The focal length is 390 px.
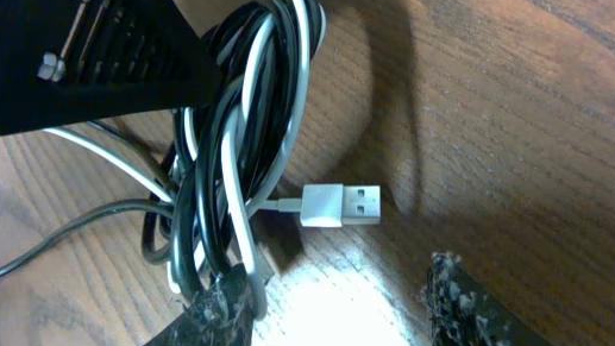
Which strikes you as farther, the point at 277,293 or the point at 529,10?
the point at 277,293

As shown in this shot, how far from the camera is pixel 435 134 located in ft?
0.40

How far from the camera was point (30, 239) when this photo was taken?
8.64 inches

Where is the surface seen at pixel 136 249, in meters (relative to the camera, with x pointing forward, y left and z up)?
(0.180, 0.077, -0.034)

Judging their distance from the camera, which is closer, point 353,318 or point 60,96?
point 60,96

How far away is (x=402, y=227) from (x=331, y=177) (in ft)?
0.10

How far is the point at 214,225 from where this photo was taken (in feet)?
0.32

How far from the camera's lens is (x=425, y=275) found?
0.388 ft

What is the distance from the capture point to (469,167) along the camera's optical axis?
115 millimetres

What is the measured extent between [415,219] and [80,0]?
0.364ft

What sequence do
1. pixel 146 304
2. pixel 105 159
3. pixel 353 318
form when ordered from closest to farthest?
1. pixel 353 318
2. pixel 146 304
3. pixel 105 159

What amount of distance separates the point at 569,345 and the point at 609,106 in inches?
2.58

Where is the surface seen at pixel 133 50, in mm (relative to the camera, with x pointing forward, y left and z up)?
(117, 52, 37)

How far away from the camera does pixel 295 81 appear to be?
10.7cm

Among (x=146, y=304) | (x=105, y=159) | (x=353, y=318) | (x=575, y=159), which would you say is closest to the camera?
(x=575, y=159)

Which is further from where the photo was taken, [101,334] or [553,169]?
[101,334]

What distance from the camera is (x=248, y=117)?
0.10 meters

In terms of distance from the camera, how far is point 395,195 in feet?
0.41

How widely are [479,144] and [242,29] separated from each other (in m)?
0.09

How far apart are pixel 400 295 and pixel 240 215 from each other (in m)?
0.06

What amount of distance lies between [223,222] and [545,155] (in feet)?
0.30

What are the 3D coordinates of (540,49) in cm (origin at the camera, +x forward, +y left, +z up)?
(10.9, -6.9, 3.7)

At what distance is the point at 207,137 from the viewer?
10.3 cm
